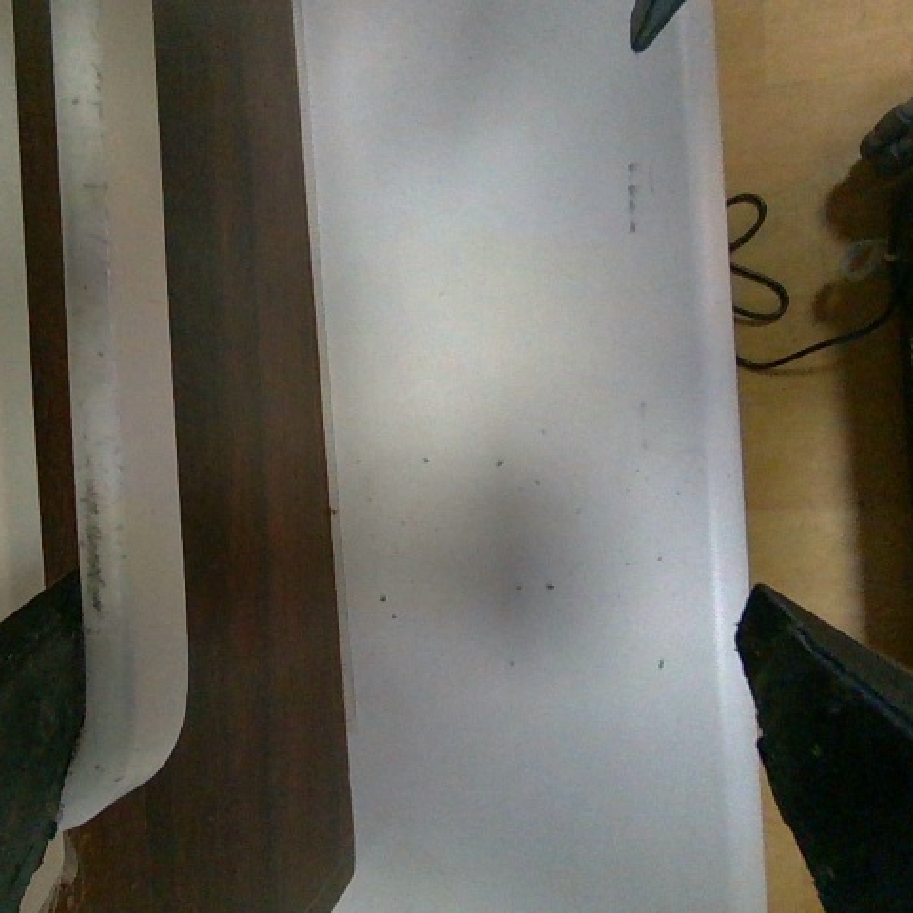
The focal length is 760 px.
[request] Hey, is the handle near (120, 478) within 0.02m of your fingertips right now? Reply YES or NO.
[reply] NO
